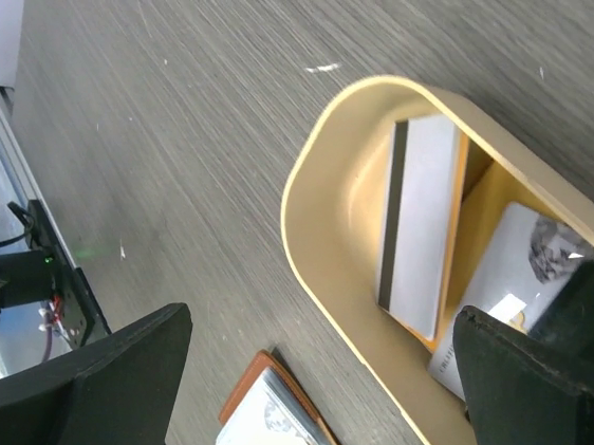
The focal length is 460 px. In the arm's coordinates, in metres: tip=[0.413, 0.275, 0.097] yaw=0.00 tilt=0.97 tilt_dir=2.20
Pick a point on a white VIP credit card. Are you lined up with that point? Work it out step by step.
White VIP credit card: at (536, 251)
Where the gripper would land if it went straight down: (408, 287)
Error right in the picture ≈ 0.048 m
Error up in the picture ≈ 0.019 m
Picture right, in the arm's axes = (cos(yaw), sin(yaw)) = (cos(0.00), sin(0.00)) = (1.000, 0.000)
Picture up, in the arm's axes = (-sin(yaw), cos(yaw)) = (0.000, 1.000)
Move = error right × picture right + error up × picture up = 0.048 × (1.000, 0.000) + 0.019 × (0.000, 1.000) = (0.048, 0.019) m
Target = tip + move = (0.413, 0.275) + (0.048, 0.019) = (0.461, 0.294) m
Distance to move = √(0.048² + 0.019²) = 0.052 m
Lined up (within 0.02 m)? 0.052 ≥ 0.02, so no
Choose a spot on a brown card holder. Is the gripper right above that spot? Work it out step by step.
Brown card holder: at (262, 359)
Where the gripper would land if it went straight down: (408, 287)
Error right in the picture ≈ -0.122 m
Error up in the picture ≈ -0.067 m
Picture right, in the arm's axes = (cos(yaw), sin(yaw)) = (cos(0.00), sin(0.00)) = (1.000, 0.000)
Picture up, in the arm's axes = (-sin(yaw), cos(yaw)) = (0.000, 1.000)
Move = error right × picture right + error up × picture up = -0.122 × (1.000, 0.000) + (-0.067) × (0.000, 1.000) = (-0.122, -0.067) m
Target = tip + move = (0.413, 0.275) + (-0.122, -0.067) = (0.291, 0.208) m
Distance to move = √((-0.122)² + (-0.067)²) = 0.139 m
Lined up (within 0.02 m)? 0.139 ≥ 0.02, so no
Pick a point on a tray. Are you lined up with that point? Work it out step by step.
Tray: at (331, 214)
Where the gripper would land if it went straight down: (408, 287)
Error right in the picture ≈ -0.051 m
Error up in the picture ≈ 0.030 m
Picture right, in the arm's axes = (cos(yaw), sin(yaw)) = (cos(0.00), sin(0.00)) = (1.000, 0.000)
Picture up, in the arm's axes = (-sin(yaw), cos(yaw)) = (0.000, 1.000)
Move = error right × picture right + error up × picture up = -0.051 × (1.000, 0.000) + 0.030 × (0.000, 1.000) = (-0.051, 0.030) m
Target = tip + move = (0.413, 0.275) + (-0.051, 0.030) = (0.362, 0.305) m
Distance to move = √((-0.051)² + 0.030²) = 0.059 m
Lined up (within 0.02 m)? 0.059 ≥ 0.02, so no
